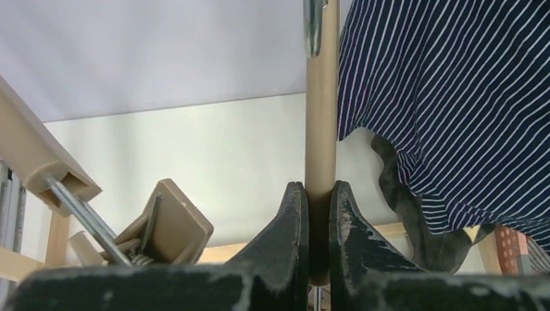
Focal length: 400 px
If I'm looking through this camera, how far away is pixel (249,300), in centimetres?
3.5 cm

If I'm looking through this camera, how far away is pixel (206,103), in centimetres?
66.6 cm

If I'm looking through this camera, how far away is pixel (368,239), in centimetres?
8.8 cm

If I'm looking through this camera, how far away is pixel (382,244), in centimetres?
8.5 cm

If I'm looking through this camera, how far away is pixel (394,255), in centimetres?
7.9 cm

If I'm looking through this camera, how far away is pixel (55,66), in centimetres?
54.2 cm

